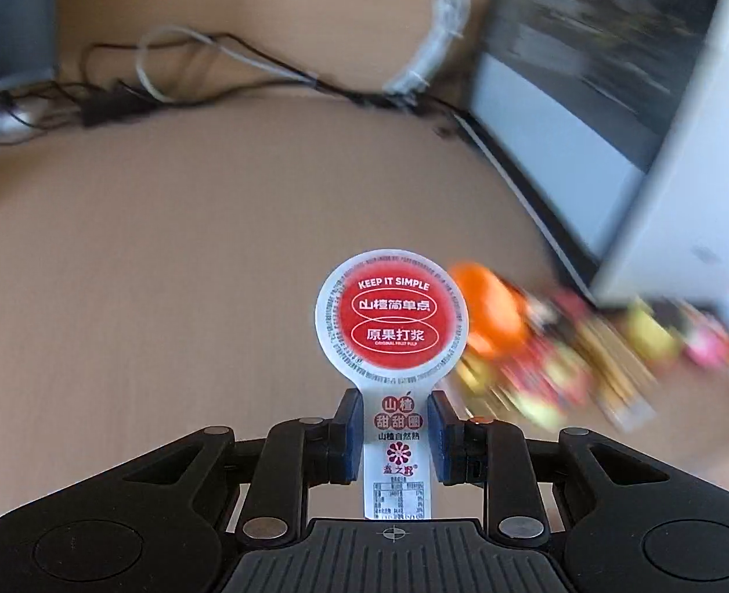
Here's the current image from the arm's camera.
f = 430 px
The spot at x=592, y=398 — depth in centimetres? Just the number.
25.4
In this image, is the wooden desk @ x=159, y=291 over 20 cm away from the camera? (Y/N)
Y
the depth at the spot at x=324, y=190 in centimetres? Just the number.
39.6
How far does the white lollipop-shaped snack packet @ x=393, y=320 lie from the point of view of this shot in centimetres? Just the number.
12.9
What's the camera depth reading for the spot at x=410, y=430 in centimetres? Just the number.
13.1
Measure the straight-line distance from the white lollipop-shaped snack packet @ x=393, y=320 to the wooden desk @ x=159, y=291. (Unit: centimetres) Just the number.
20.9
